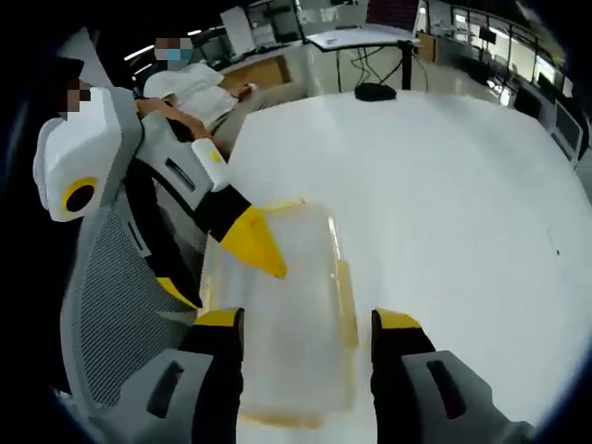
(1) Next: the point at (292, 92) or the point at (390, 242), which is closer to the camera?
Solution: Depth-wise, of the point at (292, 92) and the point at (390, 242), the nearer is the point at (390, 242).
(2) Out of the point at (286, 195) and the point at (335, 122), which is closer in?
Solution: Measured from the camera, the closer of the point at (286, 195) and the point at (335, 122) is the point at (286, 195).
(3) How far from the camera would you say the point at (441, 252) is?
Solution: From the lens, the point at (441, 252) is about 0.178m away.
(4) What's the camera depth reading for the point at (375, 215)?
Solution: The z-distance from the camera to the point at (375, 215) is 0.220m.
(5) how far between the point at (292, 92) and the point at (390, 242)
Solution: A string stretched from the point at (292, 92) to the point at (390, 242) would measure 0.928m.
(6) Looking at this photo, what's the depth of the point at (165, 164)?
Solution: The camera is separated from the point at (165, 164) by 0.090m.
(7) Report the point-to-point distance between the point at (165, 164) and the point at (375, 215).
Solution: The straight-line distance between the point at (165, 164) and the point at (375, 215) is 0.212m.
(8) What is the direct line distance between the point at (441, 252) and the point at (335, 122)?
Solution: The 3D distance between the point at (441, 252) and the point at (335, 122) comes to 0.293m.
